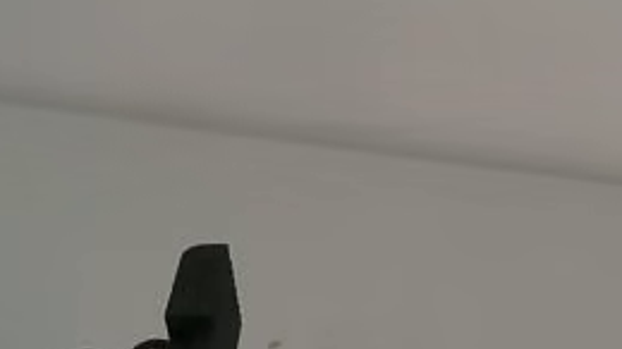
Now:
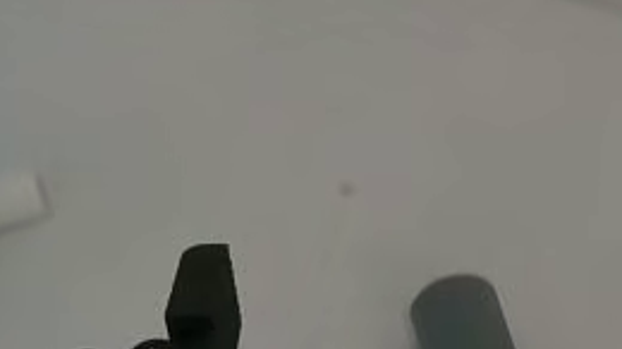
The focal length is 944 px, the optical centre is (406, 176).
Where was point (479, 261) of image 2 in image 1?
out of view
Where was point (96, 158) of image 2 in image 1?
[33, 346]
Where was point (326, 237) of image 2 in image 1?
out of view
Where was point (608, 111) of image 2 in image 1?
[500, 245]
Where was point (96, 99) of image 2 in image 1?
[26, 292]
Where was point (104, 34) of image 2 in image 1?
[24, 233]
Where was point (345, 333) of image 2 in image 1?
out of view
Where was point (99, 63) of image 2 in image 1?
[23, 259]
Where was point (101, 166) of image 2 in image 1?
out of view
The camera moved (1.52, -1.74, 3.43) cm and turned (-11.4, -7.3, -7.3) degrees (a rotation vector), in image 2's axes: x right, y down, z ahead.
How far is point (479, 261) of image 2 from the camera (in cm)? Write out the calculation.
In image 1: out of view, so can't triangulate
Depth ~ 31.5 cm
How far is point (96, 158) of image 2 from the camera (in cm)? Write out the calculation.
In image 1: (33, 346)
Lens distortion: small
With the camera's turn undone = (33, 346) rotated by (11.4, 7.3, 7.3) degrees = (164, 115)
Disparity in x = 164 - 96 = 68 px
Pixels from centre = 164 - 406 = -242 px
Depth = (focal length * move right - pixels from centre * move ahead) / disparity = (944 * 1.52 - (-242) * 3.43) / 68 = (1434.88 - (-830.06)) / 68 = 2264.94 / 68 = 33.3 cm
